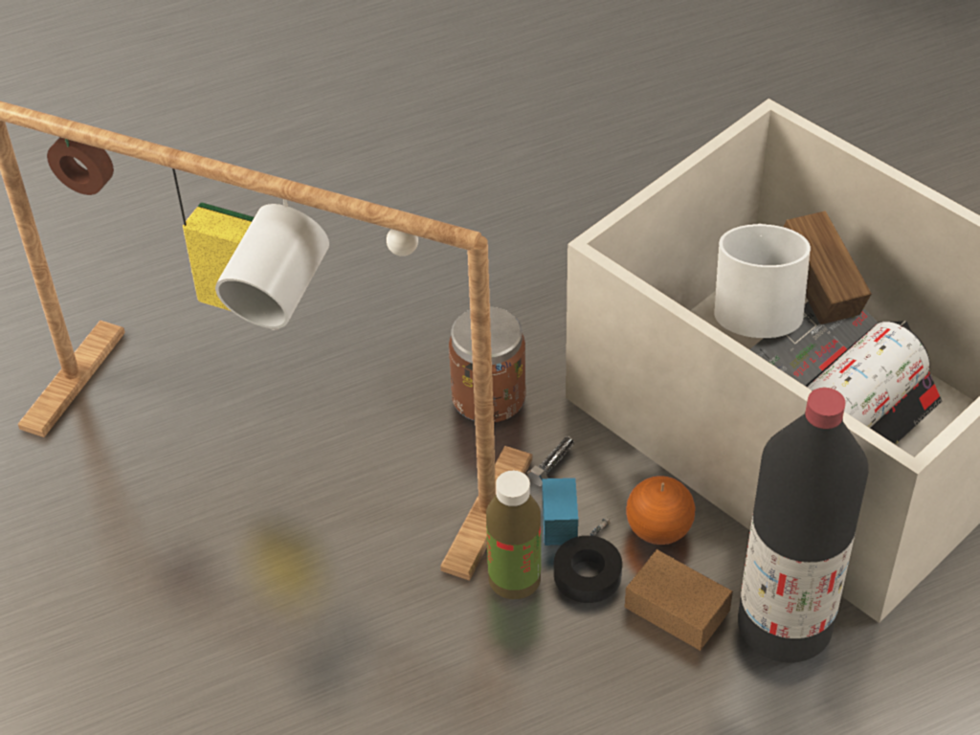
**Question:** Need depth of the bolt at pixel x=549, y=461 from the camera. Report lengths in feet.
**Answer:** 5.6

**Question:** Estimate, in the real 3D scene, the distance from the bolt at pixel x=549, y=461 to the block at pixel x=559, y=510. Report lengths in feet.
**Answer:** 0.3

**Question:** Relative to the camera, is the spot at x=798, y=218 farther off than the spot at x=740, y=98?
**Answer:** nope

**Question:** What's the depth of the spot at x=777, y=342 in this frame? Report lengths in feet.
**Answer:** 5.5

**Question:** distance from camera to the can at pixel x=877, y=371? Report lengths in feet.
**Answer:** 5.1

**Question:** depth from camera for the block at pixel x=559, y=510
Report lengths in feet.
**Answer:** 5.3

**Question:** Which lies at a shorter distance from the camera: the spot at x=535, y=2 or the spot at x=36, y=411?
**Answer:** spot at x=36, y=411

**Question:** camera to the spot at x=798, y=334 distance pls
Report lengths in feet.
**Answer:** 5.5

